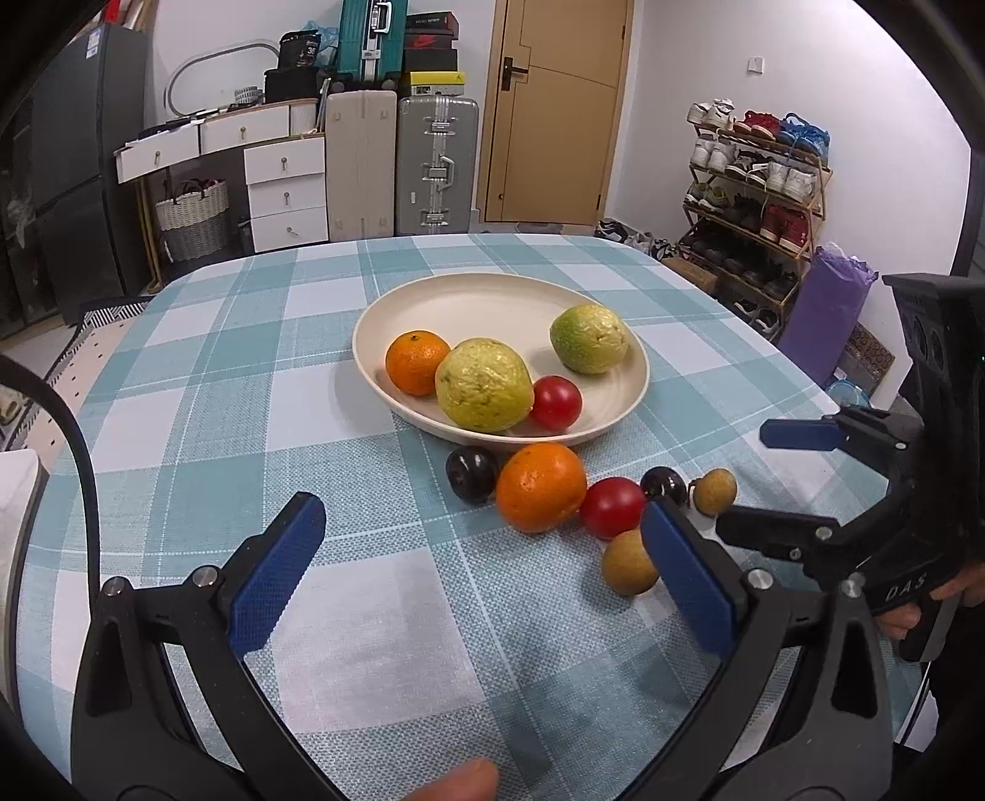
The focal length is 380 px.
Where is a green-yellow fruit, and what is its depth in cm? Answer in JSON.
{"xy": [484, 387], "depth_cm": 21.0}
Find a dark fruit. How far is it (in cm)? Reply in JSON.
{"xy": [470, 468], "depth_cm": 19.6}
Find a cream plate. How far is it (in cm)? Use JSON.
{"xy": [514, 310], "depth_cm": 37.1}
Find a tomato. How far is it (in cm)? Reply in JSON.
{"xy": [614, 504], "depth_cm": 17.6}
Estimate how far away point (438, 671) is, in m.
0.131
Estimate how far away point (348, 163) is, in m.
1.478
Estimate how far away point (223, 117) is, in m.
1.010
